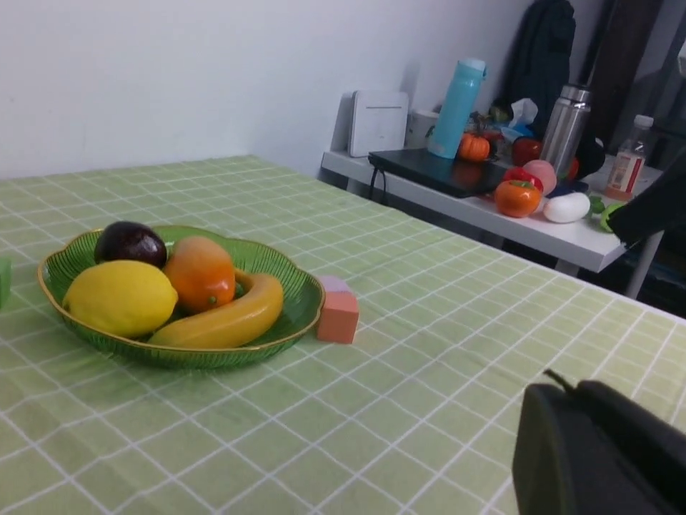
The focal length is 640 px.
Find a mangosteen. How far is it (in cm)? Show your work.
Location: (130, 242)
Opposite edges: (97, 240), (166, 246)
Apparent size = sqrt((166 - 97)**2 + (246 - 240)**2) = 69 px
Physical size ~ 6.0 cm
Depth = focal length * physical size / apparent size = 640 * 6.0 / 69 = 55.7 cm
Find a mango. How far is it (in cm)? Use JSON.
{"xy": [199, 273], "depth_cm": 56.6}
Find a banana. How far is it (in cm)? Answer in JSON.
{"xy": [225, 322], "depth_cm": 52.5}
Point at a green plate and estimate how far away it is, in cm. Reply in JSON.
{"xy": [303, 304], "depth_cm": 62.0}
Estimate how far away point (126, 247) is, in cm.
56.8
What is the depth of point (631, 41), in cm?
231.4
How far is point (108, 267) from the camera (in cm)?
52.3
